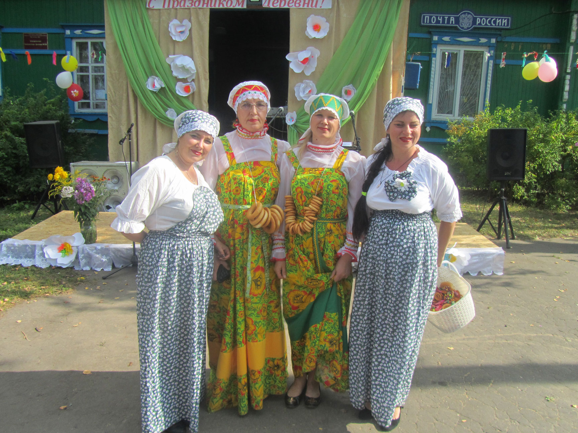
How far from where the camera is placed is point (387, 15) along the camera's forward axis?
579cm

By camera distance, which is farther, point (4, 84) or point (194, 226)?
point (4, 84)

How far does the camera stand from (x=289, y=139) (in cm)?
612

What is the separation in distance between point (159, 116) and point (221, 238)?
14.4ft

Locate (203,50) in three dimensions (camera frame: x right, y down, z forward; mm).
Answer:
(-1243, -2407, 6164)

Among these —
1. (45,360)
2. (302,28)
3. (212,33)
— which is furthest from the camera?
(212,33)

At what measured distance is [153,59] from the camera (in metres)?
6.16

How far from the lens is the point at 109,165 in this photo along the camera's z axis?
252 inches

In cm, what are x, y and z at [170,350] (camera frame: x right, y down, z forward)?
(-62, 70, 223)

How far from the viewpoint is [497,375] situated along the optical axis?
2.91 m

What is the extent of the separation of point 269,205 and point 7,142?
7094 millimetres

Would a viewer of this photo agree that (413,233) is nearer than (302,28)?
Yes

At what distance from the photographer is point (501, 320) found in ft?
12.1

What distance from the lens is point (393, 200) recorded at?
218cm

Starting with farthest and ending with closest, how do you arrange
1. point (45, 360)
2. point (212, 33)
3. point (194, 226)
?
point (212, 33) → point (45, 360) → point (194, 226)

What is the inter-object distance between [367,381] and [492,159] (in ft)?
14.5

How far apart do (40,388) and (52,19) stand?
889 cm

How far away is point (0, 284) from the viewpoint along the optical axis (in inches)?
167

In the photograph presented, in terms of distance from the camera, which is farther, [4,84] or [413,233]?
[4,84]

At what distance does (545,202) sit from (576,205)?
0.81m

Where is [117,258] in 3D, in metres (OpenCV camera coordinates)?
(-1.95, 0.48, 4.82)

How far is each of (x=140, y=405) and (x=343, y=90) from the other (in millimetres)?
4764

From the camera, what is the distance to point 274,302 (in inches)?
99.2
